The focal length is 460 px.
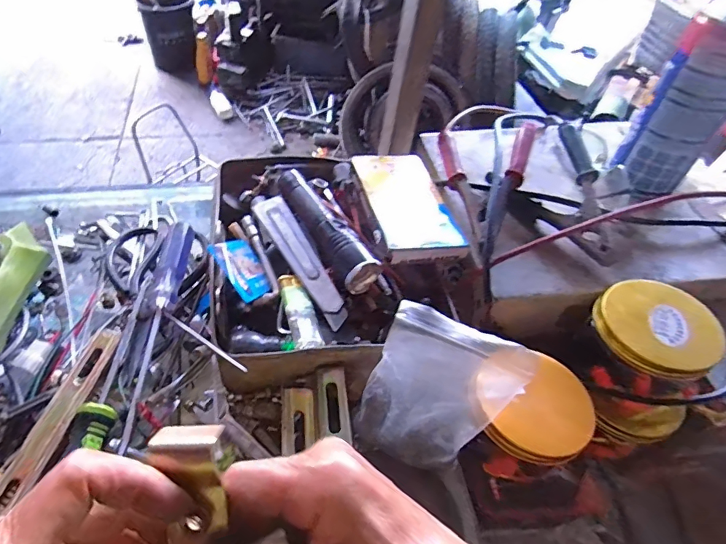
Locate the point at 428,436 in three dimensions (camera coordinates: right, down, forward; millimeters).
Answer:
(44, 118, 335)

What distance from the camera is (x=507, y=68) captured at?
7.101ft

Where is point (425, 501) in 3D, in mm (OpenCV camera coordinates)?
(45, 174, 353)

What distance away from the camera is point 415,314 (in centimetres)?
32.3

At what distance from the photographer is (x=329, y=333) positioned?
371mm

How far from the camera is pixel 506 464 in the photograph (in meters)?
0.365

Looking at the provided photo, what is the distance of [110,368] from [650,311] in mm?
425

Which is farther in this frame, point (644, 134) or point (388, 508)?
point (644, 134)

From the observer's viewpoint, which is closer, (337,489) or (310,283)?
(337,489)

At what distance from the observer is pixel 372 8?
92.74 inches

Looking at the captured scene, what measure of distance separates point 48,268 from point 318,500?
38.8 centimetres

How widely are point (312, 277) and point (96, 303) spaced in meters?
0.210

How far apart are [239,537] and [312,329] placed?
195 millimetres

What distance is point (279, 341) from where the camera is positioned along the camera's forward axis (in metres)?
0.362

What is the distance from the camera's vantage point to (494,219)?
0.416 metres

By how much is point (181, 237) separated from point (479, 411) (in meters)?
0.293

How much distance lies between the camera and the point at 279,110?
238.6cm

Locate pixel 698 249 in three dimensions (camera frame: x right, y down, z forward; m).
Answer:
(0.299, -0.020, 0.461)

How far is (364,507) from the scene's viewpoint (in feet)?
0.544

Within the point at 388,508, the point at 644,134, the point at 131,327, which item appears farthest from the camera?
the point at 644,134

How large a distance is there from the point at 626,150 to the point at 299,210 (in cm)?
32.4

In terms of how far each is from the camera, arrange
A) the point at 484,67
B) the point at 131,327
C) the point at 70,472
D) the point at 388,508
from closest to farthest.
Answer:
the point at 70,472 < the point at 388,508 < the point at 131,327 < the point at 484,67

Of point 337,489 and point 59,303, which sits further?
point 59,303
